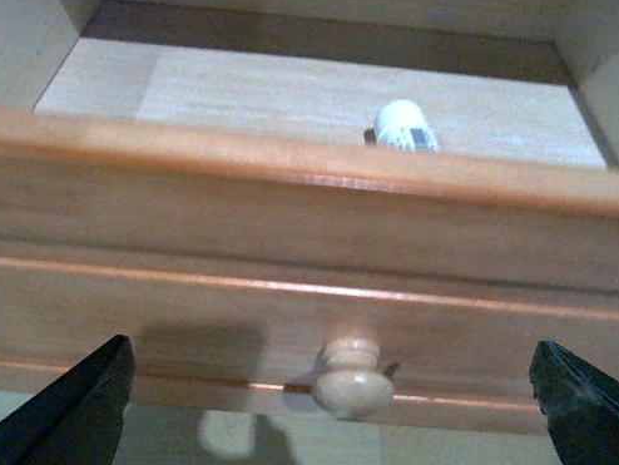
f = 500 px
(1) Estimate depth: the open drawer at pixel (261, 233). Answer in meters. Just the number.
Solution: 0.118
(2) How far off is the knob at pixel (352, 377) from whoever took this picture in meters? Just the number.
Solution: 0.145
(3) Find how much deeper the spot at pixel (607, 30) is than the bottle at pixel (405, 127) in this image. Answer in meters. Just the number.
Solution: 0.053
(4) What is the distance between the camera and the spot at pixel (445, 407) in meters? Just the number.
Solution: 0.192
